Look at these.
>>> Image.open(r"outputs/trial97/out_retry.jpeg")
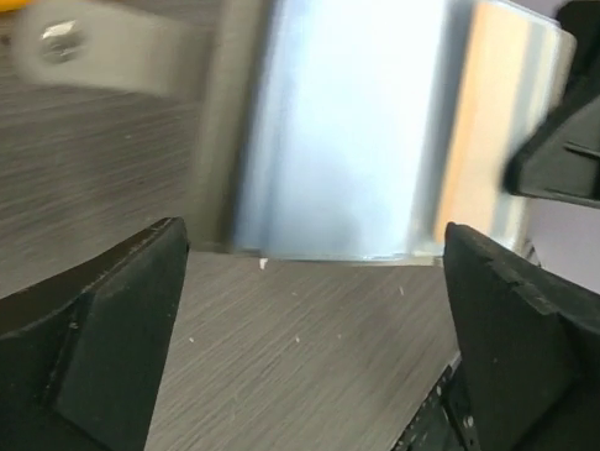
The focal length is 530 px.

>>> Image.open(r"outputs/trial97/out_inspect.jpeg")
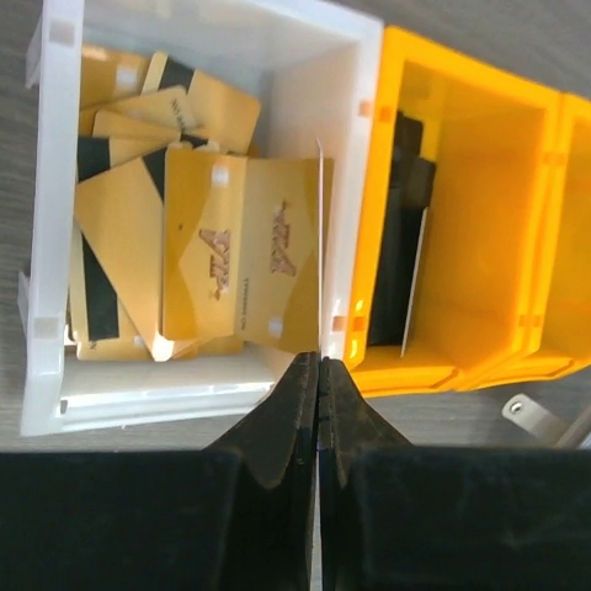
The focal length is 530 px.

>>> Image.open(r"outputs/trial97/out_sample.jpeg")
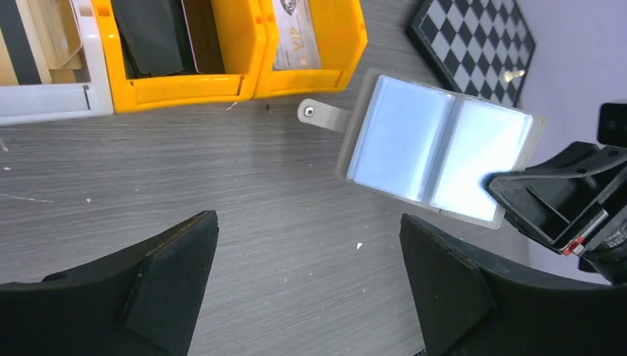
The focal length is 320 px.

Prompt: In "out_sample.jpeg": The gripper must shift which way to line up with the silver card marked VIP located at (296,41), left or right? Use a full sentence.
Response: In the photo, the silver card marked VIP located at (296,41) is found to the left of the gripper.

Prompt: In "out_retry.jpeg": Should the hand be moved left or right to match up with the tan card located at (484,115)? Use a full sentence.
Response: Aligning the TCP with the tan card located at (484,115) requires a shift to the right.

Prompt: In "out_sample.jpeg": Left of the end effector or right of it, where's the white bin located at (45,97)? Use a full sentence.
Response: To bring the tool in line with the white bin located at (45,97), nudge it left.

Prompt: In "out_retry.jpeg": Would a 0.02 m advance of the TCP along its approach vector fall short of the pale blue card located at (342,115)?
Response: Yes

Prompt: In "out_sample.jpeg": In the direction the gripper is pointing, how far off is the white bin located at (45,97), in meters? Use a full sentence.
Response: The forward offset of the white bin located at (45,97) from the gripper's fingertips along the gripper's axis is 0.101 m.

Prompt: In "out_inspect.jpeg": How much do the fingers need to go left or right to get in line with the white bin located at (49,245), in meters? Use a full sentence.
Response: Taken left-right from the claw, the white bin located at (49,245) is located 0.082 m to the left.

